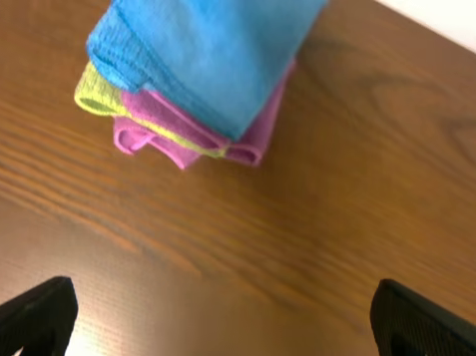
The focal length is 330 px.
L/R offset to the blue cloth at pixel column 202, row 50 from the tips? 0.5 inches to the left
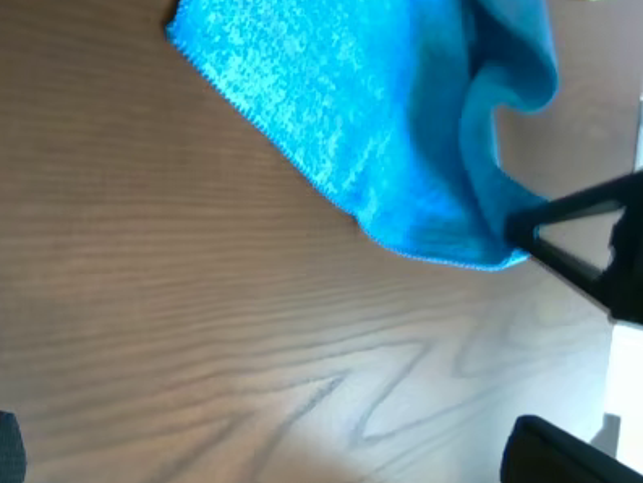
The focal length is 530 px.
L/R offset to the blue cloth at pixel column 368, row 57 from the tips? 2.4 inches to the right
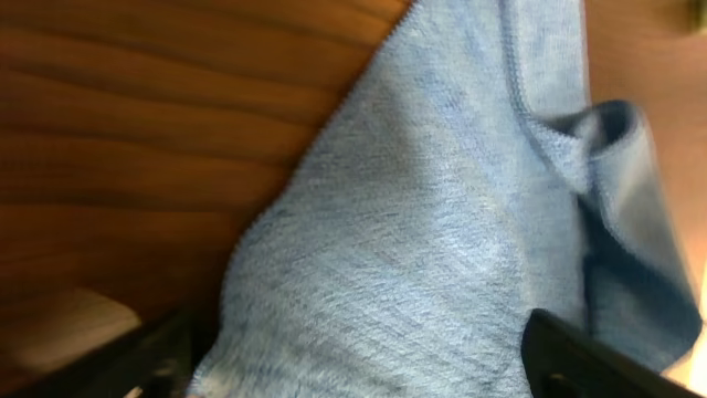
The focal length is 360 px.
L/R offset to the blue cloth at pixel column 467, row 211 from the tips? 1.9 inches to the right
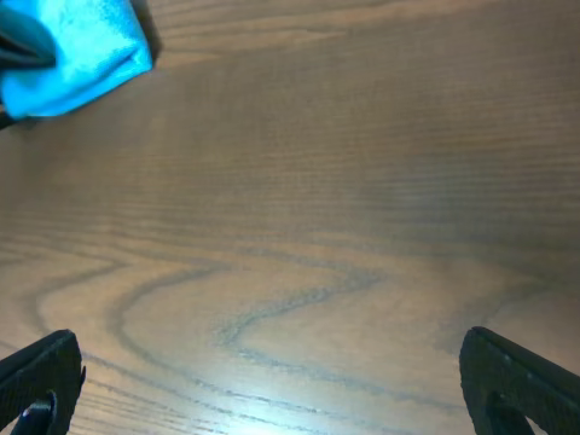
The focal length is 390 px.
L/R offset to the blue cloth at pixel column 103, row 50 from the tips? 5.8 inches to the left
